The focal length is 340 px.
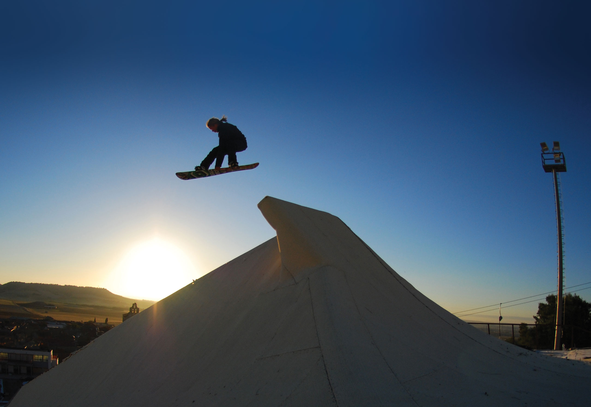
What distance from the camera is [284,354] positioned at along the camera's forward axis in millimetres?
3223

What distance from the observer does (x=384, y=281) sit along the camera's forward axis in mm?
5152

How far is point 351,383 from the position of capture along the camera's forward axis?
268 cm

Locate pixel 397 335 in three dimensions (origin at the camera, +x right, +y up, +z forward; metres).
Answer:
(1.09, -1.41, 3.63)

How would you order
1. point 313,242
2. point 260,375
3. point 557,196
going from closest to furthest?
point 260,375, point 313,242, point 557,196

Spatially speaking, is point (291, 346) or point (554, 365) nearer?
point (291, 346)

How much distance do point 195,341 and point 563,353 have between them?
1018 cm

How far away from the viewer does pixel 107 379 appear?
5.36 meters

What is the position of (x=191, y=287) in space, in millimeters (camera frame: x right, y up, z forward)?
(-2308, -1856, 7562)

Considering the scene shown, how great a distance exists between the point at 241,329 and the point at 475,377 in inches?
102

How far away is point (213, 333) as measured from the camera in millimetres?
4555

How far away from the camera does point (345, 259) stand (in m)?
4.87

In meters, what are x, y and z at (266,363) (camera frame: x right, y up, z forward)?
(-0.28, -1.53, 3.26)

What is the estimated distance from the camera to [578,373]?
403 centimetres

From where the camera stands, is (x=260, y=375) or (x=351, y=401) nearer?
(x=351, y=401)

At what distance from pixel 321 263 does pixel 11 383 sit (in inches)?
700

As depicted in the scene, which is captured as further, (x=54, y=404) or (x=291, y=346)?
(x=54, y=404)

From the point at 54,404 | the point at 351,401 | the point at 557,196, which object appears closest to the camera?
the point at 351,401

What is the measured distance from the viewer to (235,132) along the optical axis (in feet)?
26.1

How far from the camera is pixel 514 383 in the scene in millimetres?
3424

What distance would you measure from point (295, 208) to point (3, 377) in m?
16.8

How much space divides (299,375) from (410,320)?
6.56 feet

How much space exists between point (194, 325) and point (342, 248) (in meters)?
2.60
